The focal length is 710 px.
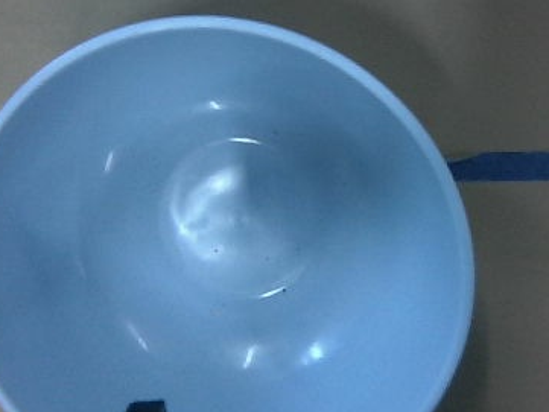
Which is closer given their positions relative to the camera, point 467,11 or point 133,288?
point 467,11

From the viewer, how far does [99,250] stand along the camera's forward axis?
0.230m

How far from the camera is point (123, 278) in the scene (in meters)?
0.235

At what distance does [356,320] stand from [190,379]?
0.057m

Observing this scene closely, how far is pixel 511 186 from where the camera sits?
0.738 ft

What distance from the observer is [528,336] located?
238 mm

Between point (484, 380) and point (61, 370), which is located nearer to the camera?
point (61, 370)

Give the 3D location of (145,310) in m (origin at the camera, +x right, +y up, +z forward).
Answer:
(-0.042, -0.034, 0.237)

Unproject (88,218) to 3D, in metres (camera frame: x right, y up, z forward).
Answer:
(-0.058, -0.004, 0.225)

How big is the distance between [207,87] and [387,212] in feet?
0.212

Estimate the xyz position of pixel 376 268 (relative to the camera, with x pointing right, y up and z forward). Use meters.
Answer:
(0.031, -0.019, 0.217)

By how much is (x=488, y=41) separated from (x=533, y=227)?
0.206ft

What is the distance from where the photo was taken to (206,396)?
22.9 centimetres

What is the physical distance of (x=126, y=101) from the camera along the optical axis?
0.203 meters

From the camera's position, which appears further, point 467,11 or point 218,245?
point 218,245

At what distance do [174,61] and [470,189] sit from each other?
0.104 m

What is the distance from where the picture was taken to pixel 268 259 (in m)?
0.234

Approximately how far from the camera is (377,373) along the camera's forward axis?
0.210 meters

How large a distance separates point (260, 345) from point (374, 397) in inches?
1.72

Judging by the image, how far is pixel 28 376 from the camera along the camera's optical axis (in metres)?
0.208

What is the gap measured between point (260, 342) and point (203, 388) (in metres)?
0.023
